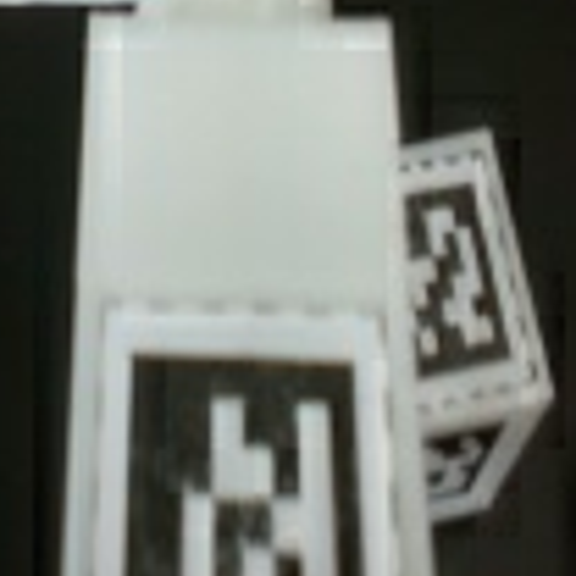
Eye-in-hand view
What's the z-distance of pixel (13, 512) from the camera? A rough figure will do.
approx. 16 centimetres
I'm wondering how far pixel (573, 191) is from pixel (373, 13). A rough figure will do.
approx. 5 centimetres
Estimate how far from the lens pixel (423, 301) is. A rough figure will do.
approx. 16 centimetres
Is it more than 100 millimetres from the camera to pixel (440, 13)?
yes
